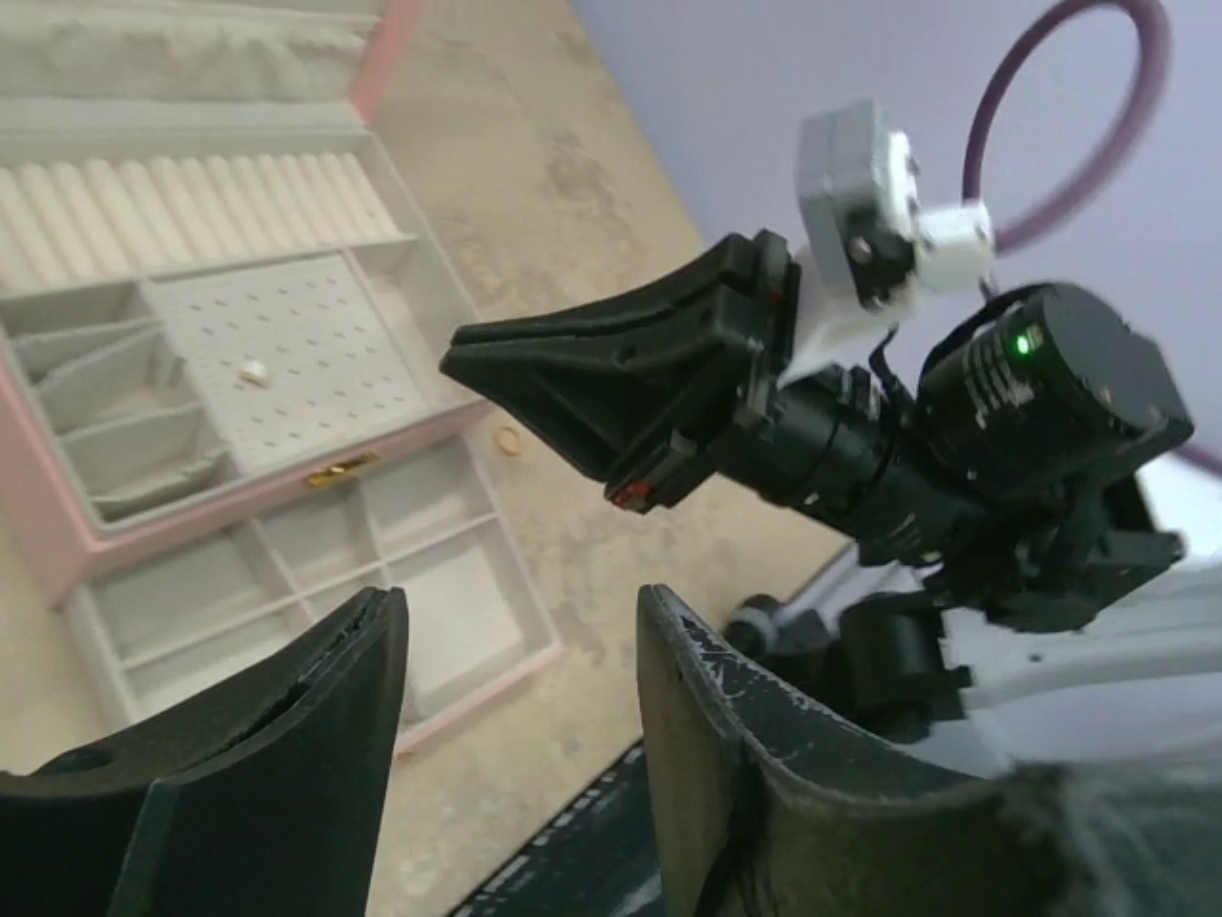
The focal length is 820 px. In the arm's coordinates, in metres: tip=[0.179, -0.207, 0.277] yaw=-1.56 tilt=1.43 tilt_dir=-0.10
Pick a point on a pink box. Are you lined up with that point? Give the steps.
Pink box: pixel (182, 297)
Spot straight below the gripper: (129, 805)
Gap right in the image ~ -0.048 m (measured in the arm's xy plane; from this camera angle, the point appears right of the landing spot)
Gap up in the image ~ 0.190 m
Image right, in the arm's axes = (cos(yaw), sin(yaw)) = (cos(-1.56), sin(-1.56)) = (0.011, -1.000)
Image up, in the arm's axes = (-sin(yaw), cos(yaw)) = (1.000, 0.011)
Move = gap right * image right + gap up * image up = -0.048 * (0.011, -1.000) + 0.190 * (1.000, 0.011) = (0.189, 0.050) m
New position = tip + move = (0.179, -0.207) + (0.189, 0.050) = (0.368, -0.157) m
Distance to move = sqrt(0.189**2 + 0.050**2) = 0.196 m
Lined up (within 0.02 m)? 0.196 >= 0.02, so no
